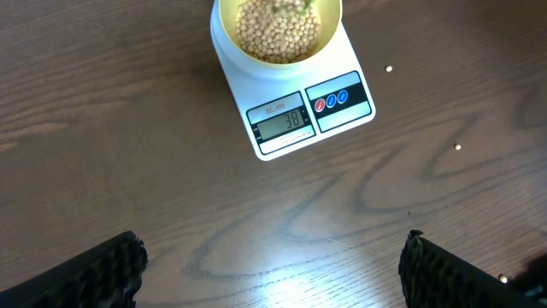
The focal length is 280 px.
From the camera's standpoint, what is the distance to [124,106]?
332mm

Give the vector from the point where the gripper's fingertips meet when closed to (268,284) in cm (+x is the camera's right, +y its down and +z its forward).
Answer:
(-0.7, 11.7, 22.5)

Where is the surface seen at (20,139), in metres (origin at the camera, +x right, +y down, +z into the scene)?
(-0.301, -0.017, 0.323)

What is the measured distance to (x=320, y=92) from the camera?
32.2cm

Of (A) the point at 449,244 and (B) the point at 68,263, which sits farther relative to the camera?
(A) the point at 449,244

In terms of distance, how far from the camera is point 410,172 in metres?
0.339

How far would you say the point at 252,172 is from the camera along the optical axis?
33.1cm

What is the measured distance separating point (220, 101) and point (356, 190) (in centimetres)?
19.7

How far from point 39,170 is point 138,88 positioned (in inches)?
5.82

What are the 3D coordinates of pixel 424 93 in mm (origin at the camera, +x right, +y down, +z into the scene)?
(188, -77, 348)

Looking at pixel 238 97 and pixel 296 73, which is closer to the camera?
pixel 296 73

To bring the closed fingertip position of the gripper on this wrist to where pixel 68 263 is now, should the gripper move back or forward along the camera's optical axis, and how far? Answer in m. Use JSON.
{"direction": "back", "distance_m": 0.026}

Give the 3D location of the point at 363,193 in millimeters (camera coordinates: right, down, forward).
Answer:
(106, 47, 334)

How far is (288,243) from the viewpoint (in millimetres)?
325

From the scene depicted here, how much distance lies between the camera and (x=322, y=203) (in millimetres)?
331

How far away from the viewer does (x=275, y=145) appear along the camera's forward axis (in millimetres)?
318

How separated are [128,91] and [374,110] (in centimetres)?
29.6

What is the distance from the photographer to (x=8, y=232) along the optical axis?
1.029ft

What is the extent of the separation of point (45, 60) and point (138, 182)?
0.189m

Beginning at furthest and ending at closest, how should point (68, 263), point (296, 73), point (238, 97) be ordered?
point (238, 97) → point (296, 73) → point (68, 263)

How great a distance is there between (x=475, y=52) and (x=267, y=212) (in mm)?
337

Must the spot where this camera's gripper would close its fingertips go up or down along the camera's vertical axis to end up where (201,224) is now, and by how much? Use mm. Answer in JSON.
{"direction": "down", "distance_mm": 48}

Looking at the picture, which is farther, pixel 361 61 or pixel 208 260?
pixel 361 61

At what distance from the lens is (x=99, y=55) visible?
1.102ft

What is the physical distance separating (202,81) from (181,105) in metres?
0.038

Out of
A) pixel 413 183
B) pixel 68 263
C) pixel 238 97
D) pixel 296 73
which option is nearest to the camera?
pixel 68 263

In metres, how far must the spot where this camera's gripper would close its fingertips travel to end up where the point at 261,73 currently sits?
0.223
